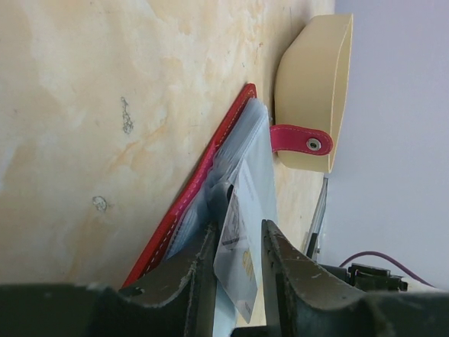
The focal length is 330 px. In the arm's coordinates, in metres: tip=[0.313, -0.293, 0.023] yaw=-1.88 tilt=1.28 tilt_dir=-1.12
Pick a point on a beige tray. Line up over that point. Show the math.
Beige tray: at (314, 63)
Going straight down, the gripper lands at: (238, 226)
Gap right in the image ≈ 0.104 m
Gap up in the image ≈ 0.089 m
Image right, in the arm's axes = (cos(yaw), sin(yaw)) = (cos(-1.88), sin(-1.88)) = (-0.304, -0.953)
Image up, in the arm's axes = (-sin(yaw), cos(yaw)) = (0.953, -0.304)
Move = gap right × image right + gap up × image up = 0.104 × (-0.304, -0.953) + 0.089 × (0.953, -0.304) = (0.053, -0.126) m
Goal = tip + move = (0.313, -0.293) + (0.053, -0.126) = (0.366, -0.419) m
Length of the move = √(0.053² + (-0.126)²) = 0.137 m
Lined up before the move (within 0.02 m)? 0.137 ≥ 0.02, so no
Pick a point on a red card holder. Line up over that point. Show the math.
Red card holder: at (150, 252)
Going straight down, the gripper lands at: (238, 226)
Gap right in the image ≈ -0.048 m
Gap up in the image ≈ 0.002 m
Image right, in the arm's axes = (cos(yaw), sin(yaw)) = (cos(-1.88), sin(-1.88)) = (-0.304, -0.953)
Image up, in the arm's axes = (-sin(yaw), cos(yaw)) = (0.953, -0.304)
Move = gap right × image right + gap up × image up = -0.048 × (-0.304, -0.953) + 0.002 × (0.953, -0.304) = (0.016, 0.045) m
Goal = tip + move = (0.313, -0.293) + (0.016, 0.045) = (0.329, -0.248) m
Length of the move = √(0.016² + 0.045²) = 0.048 m
Lined up before the move (within 0.02 m)? 0.048 ≥ 0.02, so no
